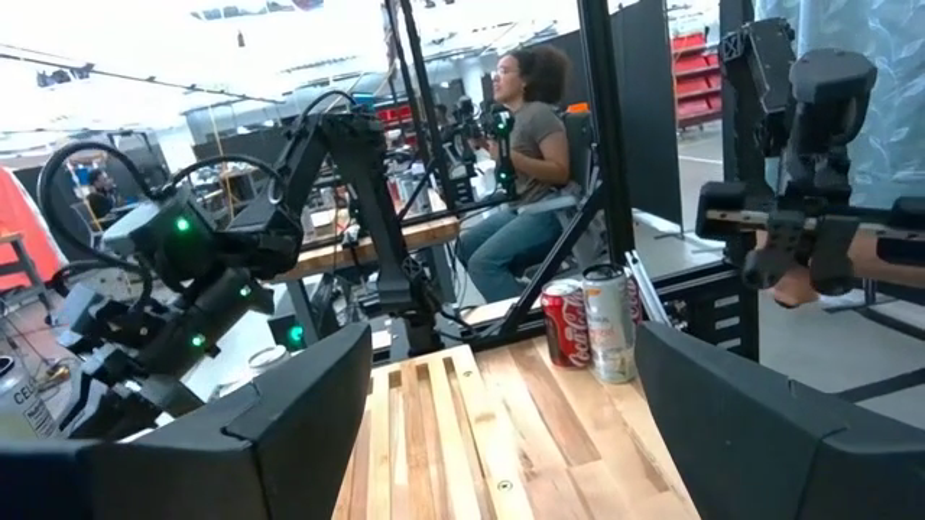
(1) I'm curious how wide the pale can at <604, 286> is.
Solution: around 6 centimetres
(2) What is the length of the pale can at <604, 286> at its widest or tallest, whichever is longer?
Solution: around 16 centimetres
(3) Find the distance between the pale can at <604, 286> and the camera.
Solution: around 60 centimetres
